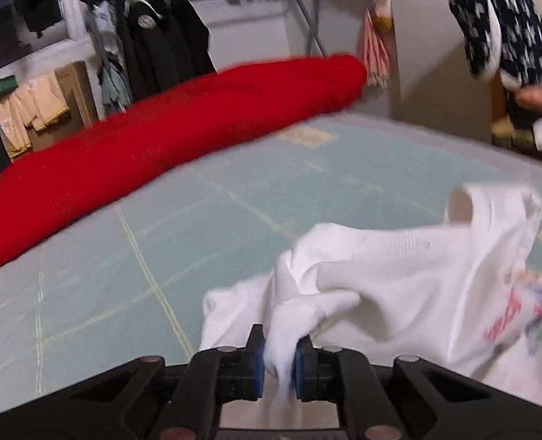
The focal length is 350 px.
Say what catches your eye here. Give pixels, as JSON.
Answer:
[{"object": "white T-shirt", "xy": [402, 291]}]

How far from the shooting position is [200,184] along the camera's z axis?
1.892ft

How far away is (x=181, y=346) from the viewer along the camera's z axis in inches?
10.77

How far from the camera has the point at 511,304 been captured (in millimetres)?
131

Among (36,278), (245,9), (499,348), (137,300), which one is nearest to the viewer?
(499,348)

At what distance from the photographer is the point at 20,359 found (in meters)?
0.286

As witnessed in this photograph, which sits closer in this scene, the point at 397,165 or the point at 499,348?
the point at 499,348

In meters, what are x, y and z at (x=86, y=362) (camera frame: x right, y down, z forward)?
(-0.172, 0.128, 0.272)

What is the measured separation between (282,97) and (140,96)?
3.070 feet

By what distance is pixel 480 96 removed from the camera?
1333mm

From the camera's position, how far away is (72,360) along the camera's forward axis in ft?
0.906

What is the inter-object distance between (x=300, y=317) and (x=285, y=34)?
2849mm

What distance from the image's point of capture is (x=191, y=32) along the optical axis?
1778mm

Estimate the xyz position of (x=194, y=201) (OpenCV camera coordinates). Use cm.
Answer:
(-11.6, -2.9, 52.3)

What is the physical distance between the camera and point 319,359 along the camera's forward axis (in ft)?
0.330

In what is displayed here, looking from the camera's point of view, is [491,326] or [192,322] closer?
[491,326]

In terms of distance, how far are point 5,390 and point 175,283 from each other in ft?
0.743

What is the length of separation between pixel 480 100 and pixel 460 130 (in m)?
0.226
